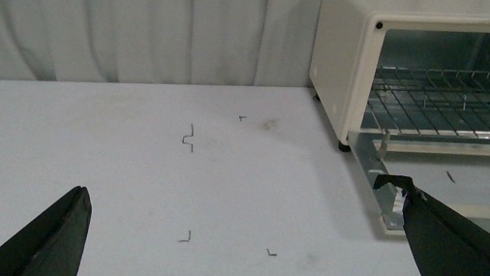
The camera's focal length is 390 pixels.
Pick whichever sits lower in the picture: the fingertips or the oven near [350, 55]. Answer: the fingertips
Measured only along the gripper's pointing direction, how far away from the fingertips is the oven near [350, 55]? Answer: approximately 37.4 cm
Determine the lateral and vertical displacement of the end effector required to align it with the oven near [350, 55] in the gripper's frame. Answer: right by 17.5 cm; down by 11.5 cm
